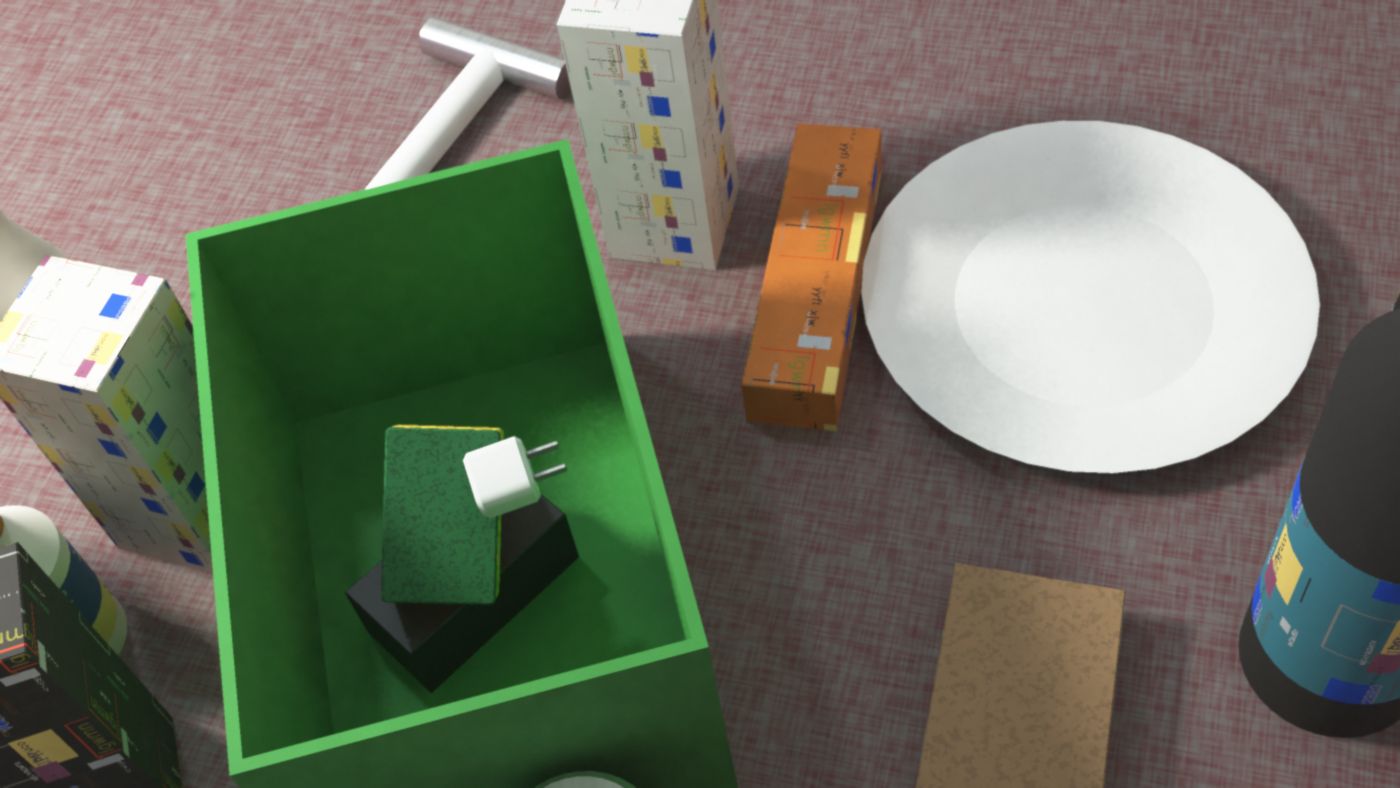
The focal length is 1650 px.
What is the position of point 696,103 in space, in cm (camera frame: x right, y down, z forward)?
(-0.2, -15.9, 90.2)

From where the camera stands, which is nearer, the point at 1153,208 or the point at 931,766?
the point at 931,766

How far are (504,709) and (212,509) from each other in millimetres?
171

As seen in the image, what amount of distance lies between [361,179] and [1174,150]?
517 millimetres

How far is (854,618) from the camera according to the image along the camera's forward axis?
34.07 inches

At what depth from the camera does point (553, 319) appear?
3.124 feet

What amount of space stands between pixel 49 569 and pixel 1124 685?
1.779 ft

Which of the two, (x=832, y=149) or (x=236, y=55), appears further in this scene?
(x=236, y=55)

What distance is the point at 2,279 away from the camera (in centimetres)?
84.0

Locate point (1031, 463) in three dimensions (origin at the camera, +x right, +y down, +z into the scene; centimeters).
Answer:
(17.8, 3.7, 88.4)

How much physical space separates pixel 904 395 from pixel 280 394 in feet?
1.174

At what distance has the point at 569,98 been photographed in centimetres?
110.5

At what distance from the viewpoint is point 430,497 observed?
81.0 centimetres

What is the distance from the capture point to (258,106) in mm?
1130

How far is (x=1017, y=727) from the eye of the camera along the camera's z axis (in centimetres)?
79.5

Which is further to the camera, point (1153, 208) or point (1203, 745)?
point (1153, 208)

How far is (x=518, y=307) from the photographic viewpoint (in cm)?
93.6
